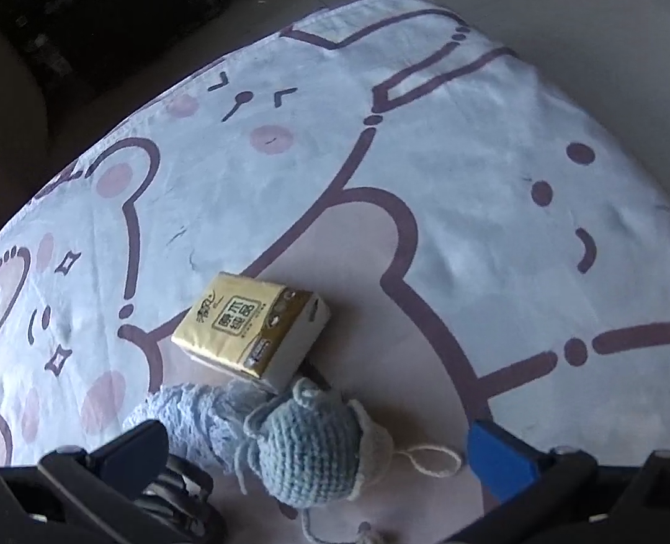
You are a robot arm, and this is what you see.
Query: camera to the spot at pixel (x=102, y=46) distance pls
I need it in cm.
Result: Approx. 85.4 cm
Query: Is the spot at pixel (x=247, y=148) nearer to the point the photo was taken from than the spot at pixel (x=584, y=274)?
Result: No
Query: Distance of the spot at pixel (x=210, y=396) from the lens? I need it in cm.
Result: Approx. 20.9 cm
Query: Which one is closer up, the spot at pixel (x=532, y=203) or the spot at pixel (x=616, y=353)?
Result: The spot at pixel (x=616, y=353)
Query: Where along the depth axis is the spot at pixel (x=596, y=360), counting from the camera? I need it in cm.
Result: Approx. 19.3 cm
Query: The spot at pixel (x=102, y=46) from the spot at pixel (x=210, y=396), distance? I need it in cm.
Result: Approx. 97.8 cm
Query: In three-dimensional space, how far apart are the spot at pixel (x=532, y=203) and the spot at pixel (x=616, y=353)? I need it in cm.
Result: Approx. 9.8 cm
